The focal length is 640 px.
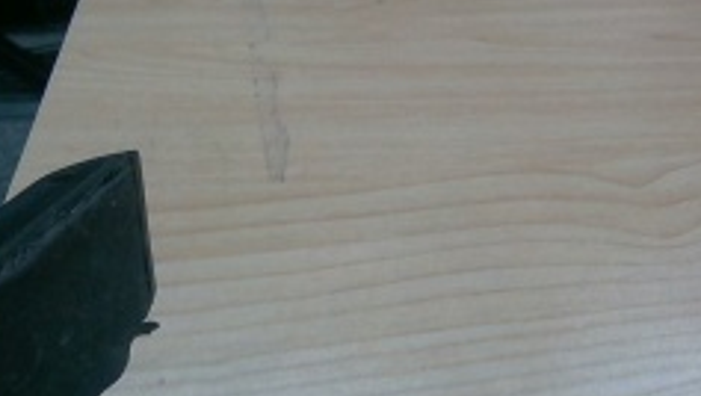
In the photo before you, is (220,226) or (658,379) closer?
(658,379)

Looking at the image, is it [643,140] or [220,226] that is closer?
[220,226]

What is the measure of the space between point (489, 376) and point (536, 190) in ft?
0.25

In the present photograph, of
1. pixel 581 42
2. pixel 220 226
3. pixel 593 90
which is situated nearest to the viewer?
pixel 220 226

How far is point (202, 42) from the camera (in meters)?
0.28

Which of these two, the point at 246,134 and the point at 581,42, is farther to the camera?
the point at 581,42

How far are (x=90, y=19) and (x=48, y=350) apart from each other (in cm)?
26.0

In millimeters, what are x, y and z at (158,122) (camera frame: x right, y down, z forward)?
(-68, -27, 232)

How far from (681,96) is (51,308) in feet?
0.87

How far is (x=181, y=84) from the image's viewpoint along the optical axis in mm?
253

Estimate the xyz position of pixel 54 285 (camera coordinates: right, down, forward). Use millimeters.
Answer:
(-31, 9, 70)

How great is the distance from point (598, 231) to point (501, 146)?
50mm

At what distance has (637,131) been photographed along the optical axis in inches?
9.47

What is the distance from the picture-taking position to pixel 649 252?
0.624ft

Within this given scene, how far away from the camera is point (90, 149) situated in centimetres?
21.9

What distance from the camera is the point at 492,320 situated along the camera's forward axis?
169 millimetres

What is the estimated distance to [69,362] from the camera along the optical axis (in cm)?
7.2

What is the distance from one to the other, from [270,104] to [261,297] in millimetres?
94

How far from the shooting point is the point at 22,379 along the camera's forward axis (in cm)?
6.5

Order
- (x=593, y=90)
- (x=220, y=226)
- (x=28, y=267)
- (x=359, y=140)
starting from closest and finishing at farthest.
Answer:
(x=28, y=267), (x=220, y=226), (x=359, y=140), (x=593, y=90)

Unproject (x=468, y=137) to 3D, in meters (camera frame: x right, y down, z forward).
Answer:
(0.044, -0.022, 0.234)

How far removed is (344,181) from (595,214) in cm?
8.2

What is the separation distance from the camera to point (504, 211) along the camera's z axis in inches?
7.99
